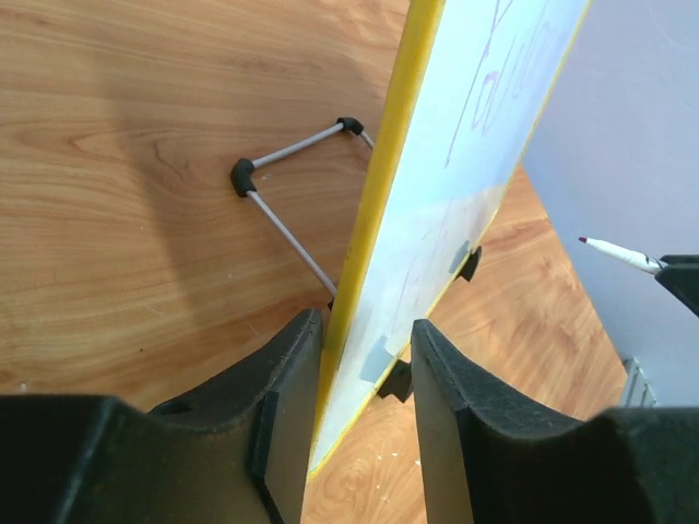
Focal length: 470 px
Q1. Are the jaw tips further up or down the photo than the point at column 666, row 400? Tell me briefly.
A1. In the photo, the jaw tips appear further up.

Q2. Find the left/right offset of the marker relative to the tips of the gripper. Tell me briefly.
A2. Maybe 17.6 centimetres to the right.

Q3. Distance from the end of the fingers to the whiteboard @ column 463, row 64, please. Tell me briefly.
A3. Roughly 8.0 centimetres.

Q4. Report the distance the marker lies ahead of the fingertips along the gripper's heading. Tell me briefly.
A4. Approx. 11.7 centimetres.

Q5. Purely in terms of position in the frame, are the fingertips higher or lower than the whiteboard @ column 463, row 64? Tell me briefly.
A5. The fingertips are lower in the frame.

